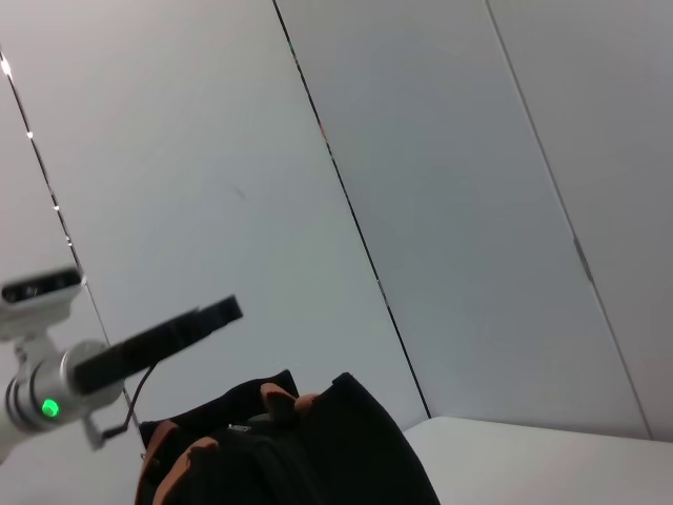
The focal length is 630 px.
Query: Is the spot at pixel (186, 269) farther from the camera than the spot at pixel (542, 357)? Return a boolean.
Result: True
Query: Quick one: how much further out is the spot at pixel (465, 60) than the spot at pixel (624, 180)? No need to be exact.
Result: About 12 centimetres
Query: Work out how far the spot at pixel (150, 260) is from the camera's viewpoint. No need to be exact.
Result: About 83 centimetres
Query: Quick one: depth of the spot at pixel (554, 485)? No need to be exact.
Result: About 59 centimetres
